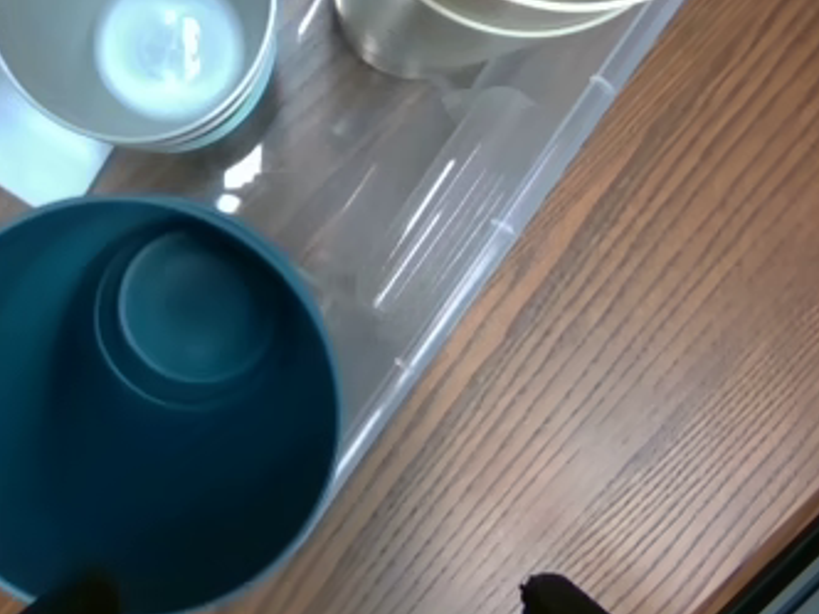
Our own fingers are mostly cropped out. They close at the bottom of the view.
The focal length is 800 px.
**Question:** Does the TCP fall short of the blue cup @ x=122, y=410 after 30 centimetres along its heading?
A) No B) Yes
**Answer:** A)

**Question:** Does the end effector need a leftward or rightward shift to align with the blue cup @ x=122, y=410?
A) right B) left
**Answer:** B)

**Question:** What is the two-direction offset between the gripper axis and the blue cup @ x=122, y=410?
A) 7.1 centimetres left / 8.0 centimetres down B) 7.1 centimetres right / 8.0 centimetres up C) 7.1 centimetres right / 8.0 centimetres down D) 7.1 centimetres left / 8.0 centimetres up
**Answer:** A)

